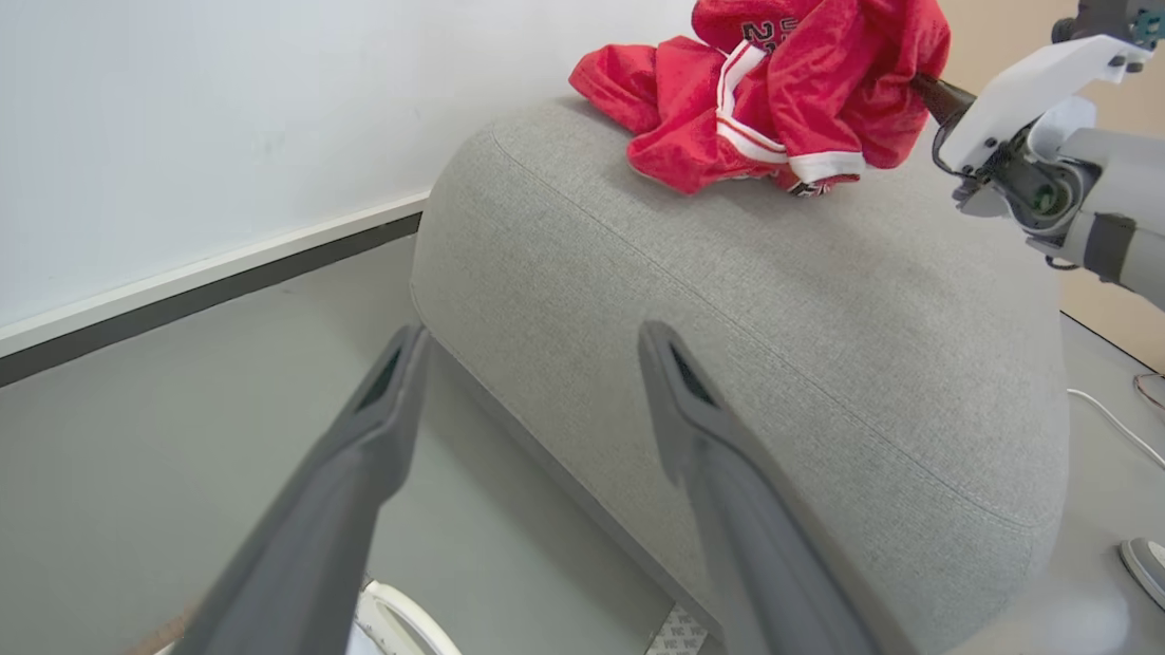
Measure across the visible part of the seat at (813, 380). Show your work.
Actual size ≈ 53.6 cm
Endpoints: (444, 349), (1069, 402)
Apparent size = √((1069 − 444)² + (402 − 349)²) = 627 px
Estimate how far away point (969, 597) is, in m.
0.312
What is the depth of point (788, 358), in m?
0.349
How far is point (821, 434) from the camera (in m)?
0.334
